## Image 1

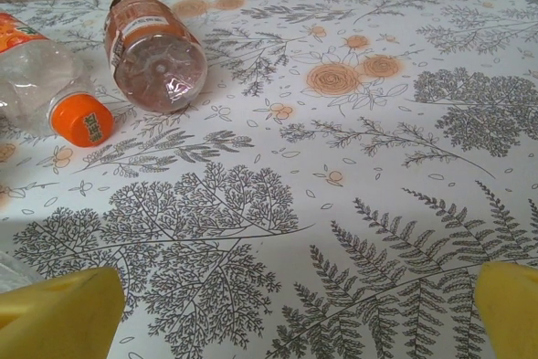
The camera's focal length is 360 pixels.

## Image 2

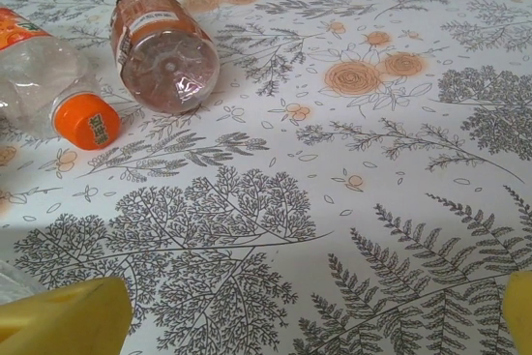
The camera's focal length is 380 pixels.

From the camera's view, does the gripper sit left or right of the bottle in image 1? right
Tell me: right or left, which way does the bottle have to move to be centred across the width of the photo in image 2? right
